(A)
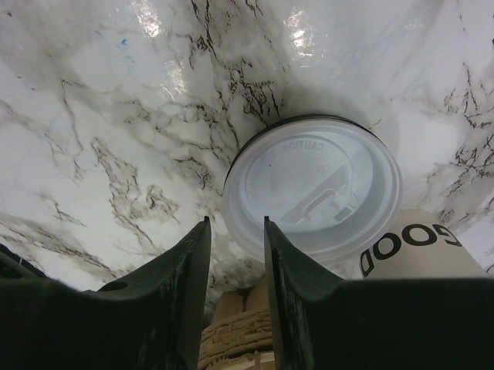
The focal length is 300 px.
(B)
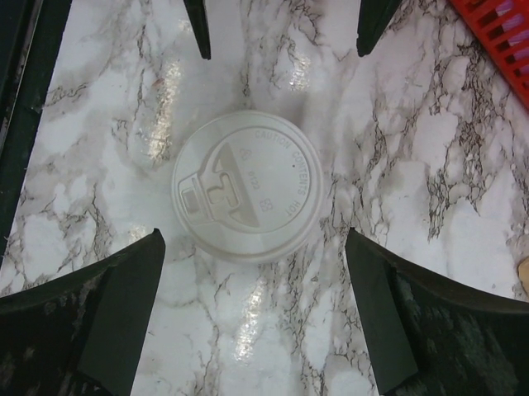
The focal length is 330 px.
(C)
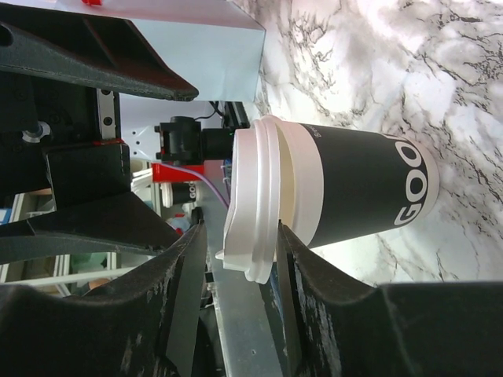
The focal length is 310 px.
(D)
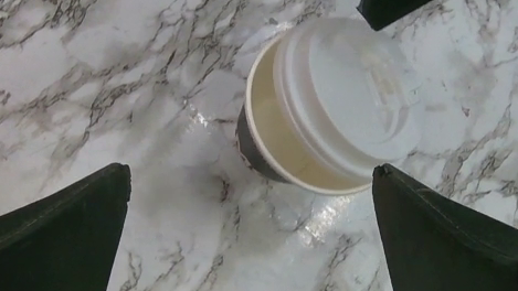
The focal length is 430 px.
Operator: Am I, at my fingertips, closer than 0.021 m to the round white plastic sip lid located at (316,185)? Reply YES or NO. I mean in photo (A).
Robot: NO
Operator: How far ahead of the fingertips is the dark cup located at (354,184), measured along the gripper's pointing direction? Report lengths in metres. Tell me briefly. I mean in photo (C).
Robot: 0.028 m.
